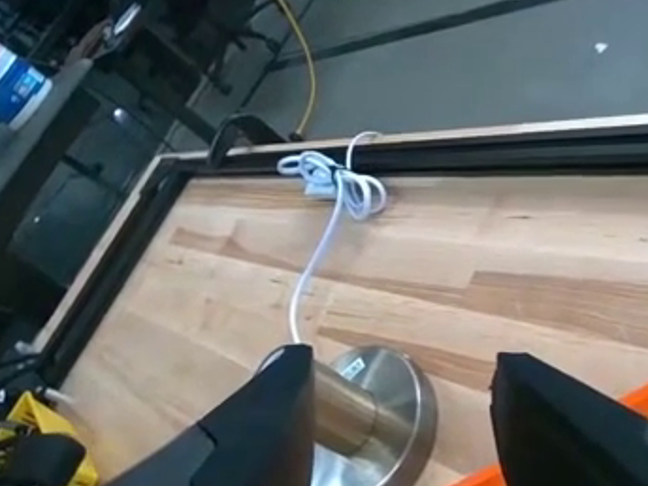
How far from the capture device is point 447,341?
0.360m

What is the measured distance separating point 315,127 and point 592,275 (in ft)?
7.881

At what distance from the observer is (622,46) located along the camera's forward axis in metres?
1.640

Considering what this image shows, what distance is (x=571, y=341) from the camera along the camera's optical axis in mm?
304

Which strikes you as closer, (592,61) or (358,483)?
(358,483)

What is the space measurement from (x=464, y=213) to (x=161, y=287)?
0.400 meters

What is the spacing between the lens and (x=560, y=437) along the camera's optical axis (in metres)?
0.074

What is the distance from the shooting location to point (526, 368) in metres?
0.091

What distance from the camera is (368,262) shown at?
1.499 ft

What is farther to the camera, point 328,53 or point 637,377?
point 328,53

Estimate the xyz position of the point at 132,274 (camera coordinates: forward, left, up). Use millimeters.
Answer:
(773, 237, -39)

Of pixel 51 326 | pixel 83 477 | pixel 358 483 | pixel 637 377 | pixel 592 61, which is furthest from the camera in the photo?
pixel 592 61

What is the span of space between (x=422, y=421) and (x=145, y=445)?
30.5 centimetres

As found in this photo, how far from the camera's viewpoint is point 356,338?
41.9 cm

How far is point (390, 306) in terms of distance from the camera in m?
0.413

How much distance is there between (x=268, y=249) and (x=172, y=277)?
16.9cm

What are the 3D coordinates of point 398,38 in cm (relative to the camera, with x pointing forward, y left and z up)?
(259.6, -31.8, 86.0)

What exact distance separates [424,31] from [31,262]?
1905 millimetres

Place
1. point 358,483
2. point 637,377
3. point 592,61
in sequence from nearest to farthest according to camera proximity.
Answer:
point 637,377, point 358,483, point 592,61

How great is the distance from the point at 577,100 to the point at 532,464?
1.742 metres

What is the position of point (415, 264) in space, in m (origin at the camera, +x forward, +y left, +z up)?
(0.418, -0.063, -0.015)

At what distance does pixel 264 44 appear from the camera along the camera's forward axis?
141.40 inches

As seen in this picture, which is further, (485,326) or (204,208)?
(204,208)
